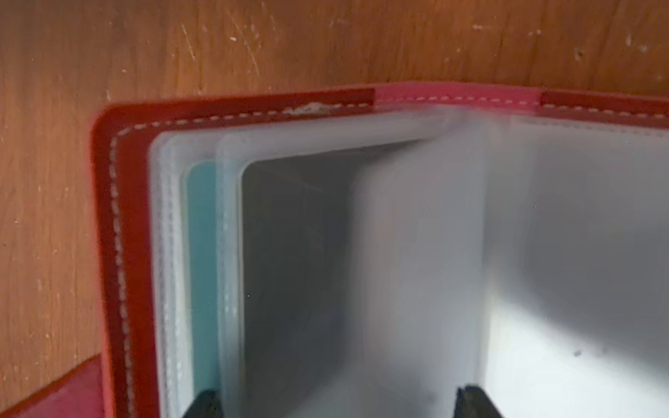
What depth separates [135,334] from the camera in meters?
0.090

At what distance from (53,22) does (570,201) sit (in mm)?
166

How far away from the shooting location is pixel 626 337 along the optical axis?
112mm

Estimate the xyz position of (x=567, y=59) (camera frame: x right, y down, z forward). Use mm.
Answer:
(52, -31, 108)

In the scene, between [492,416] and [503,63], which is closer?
[492,416]

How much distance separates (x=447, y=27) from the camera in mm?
116

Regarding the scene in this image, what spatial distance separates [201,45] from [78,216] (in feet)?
0.264

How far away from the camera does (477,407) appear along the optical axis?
91 mm

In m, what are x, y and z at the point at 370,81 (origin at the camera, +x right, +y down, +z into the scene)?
(0.009, -0.031, 0.127)

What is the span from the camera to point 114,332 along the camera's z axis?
8.9cm

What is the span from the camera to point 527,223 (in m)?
0.115

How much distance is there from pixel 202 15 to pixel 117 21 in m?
0.033

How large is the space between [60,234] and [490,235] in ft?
0.505

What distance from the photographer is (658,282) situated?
4.20 inches

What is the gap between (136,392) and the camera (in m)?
0.092

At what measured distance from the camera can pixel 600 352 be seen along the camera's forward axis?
115mm

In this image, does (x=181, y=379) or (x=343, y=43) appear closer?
(x=181, y=379)

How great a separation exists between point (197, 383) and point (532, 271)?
0.074 meters

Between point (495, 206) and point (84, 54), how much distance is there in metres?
0.136

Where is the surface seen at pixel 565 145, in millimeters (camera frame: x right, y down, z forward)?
(50, -13, 108)

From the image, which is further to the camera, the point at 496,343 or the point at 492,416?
the point at 496,343
